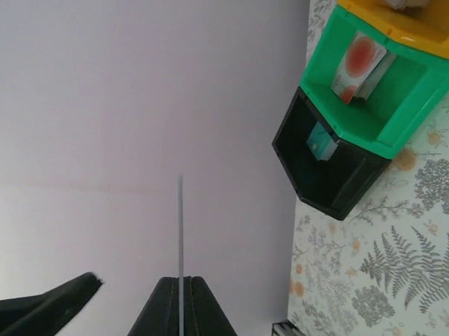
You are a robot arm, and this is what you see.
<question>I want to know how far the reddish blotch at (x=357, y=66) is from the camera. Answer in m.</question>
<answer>0.436 m.</answer>
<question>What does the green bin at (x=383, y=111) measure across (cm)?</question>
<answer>11.8 cm.</answer>
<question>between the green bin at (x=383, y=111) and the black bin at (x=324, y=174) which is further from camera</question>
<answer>The black bin.</answer>
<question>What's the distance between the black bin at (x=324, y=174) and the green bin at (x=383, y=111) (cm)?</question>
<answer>13.2 cm.</answer>
